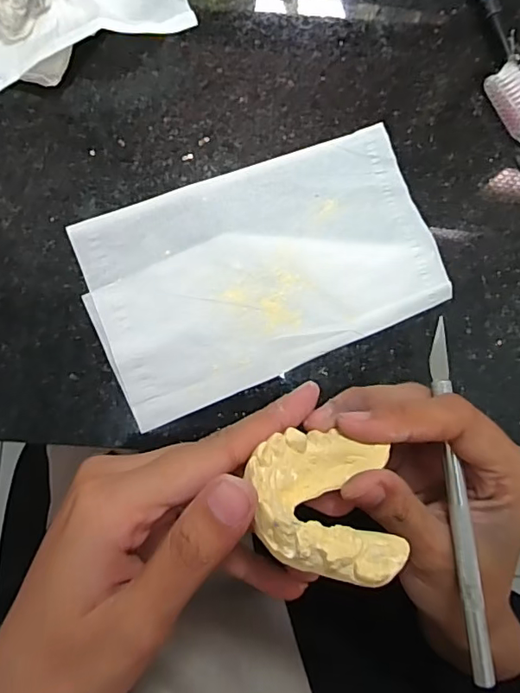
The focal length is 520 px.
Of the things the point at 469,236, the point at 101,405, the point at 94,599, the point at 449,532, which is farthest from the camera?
the point at 469,236

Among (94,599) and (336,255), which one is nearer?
(94,599)

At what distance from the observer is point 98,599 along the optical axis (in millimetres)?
161

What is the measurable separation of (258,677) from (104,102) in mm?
302

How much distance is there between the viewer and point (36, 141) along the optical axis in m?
0.258

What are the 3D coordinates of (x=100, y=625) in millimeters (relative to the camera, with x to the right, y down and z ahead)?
(-48, 84, 157)

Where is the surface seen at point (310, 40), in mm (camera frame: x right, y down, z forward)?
(27, -164, 277)

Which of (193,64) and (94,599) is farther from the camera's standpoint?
(193,64)

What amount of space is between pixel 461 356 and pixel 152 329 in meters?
0.160

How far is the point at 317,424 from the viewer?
7.65 inches

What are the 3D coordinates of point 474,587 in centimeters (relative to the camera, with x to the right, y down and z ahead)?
(8.2, 9.2, 19.9)

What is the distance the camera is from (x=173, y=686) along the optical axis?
252 mm

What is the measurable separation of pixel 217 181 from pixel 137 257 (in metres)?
0.056

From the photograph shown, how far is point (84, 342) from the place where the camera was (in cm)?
25.1

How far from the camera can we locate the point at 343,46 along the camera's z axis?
28.0cm

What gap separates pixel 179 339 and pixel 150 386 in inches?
1.06

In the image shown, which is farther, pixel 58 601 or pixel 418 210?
pixel 418 210

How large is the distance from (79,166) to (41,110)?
35 millimetres

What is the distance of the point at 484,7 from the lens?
0.932ft

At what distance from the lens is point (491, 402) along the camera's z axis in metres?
0.270

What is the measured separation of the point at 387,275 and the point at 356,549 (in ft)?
0.497

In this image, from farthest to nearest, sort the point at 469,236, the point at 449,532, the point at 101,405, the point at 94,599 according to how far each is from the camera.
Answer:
the point at 469,236, the point at 101,405, the point at 449,532, the point at 94,599

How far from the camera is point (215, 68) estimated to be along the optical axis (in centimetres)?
27.1
